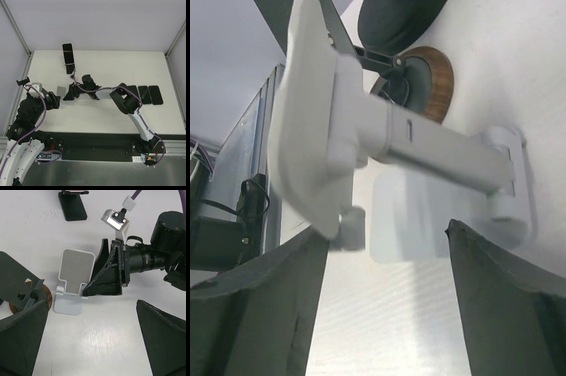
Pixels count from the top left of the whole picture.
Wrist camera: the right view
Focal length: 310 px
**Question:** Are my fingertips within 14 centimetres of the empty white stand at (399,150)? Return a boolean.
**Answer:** true

